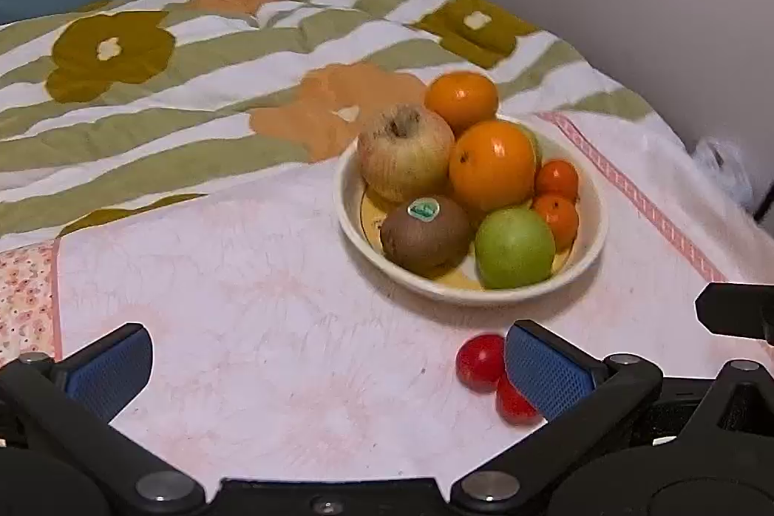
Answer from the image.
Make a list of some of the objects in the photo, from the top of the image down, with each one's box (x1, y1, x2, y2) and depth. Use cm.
1. orange fruit: [424, 72, 499, 135], 40.0 cm
2. white bowl: [333, 119, 608, 307], 39.8 cm
3. orange fruit: [449, 120, 536, 212], 33.8 cm
4. red tomato: [534, 160, 579, 202], 37.8 cm
5. orange fruit: [532, 194, 579, 252], 35.6 cm
6. brown kiwi: [380, 196, 474, 274], 34.0 cm
7. green apple: [474, 206, 556, 290], 32.2 cm
8. red tomato: [455, 333, 504, 393], 29.1 cm
9. red tomato: [496, 376, 540, 426], 27.5 cm

